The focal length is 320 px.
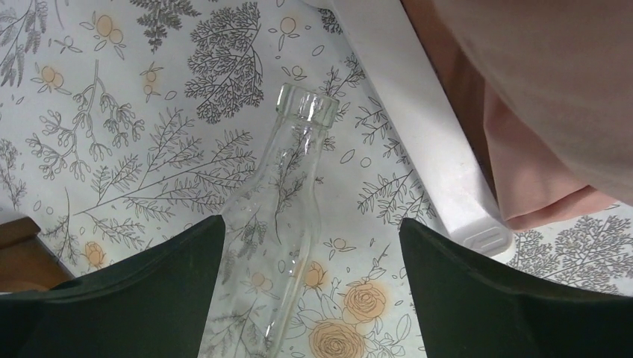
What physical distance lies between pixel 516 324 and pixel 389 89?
13.4 centimetres

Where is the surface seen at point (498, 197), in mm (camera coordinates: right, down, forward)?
(88, 7, 155)

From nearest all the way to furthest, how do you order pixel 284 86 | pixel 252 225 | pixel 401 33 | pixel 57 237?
pixel 401 33
pixel 284 86
pixel 252 225
pixel 57 237

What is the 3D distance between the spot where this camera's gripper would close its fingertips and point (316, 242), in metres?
0.064

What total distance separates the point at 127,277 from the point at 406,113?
5.72 inches

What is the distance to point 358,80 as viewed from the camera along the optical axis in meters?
0.183

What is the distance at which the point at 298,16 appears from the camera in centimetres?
18.1

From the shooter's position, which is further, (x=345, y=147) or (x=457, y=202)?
(x=345, y=147)

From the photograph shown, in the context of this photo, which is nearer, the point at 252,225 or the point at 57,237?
the point at 252,225

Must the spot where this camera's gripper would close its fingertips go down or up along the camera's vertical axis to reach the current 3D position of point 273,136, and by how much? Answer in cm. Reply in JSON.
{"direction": "up", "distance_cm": 4.7}

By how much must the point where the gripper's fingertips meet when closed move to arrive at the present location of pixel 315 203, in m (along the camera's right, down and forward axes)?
(0.000, -0.006, 0.055)

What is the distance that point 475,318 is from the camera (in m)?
0.079

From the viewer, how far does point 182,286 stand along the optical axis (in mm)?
103

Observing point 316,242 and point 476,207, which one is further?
point 316,242

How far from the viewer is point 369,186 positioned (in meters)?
0.195

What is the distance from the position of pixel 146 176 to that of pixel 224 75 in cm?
9.1

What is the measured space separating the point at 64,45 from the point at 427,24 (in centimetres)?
23.1

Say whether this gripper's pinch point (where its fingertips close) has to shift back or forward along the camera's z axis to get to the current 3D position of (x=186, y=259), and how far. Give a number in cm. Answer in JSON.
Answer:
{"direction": "back", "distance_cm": 4.4}

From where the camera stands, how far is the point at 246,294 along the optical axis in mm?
229

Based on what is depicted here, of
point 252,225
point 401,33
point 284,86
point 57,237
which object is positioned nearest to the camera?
point 401,33

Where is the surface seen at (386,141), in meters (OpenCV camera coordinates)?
(0.040, -0.024, 0.188)

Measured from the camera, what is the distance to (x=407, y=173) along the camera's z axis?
0.189 metres

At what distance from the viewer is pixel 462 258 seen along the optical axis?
9.4cm

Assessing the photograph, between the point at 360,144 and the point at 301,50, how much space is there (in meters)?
0.064

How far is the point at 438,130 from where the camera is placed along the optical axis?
6.63 inches

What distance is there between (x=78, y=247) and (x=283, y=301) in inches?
6.63

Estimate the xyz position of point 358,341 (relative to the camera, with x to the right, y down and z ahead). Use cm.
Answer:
(2.8, 11.0, 22.1)
